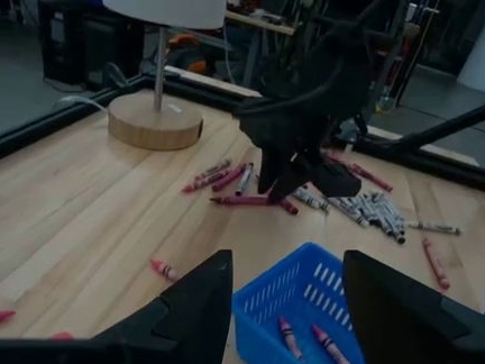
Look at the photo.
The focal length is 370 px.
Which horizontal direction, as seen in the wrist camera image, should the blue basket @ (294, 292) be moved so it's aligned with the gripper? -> left
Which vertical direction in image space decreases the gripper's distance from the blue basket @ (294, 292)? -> down
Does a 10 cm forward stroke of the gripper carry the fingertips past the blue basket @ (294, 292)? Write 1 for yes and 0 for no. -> 0
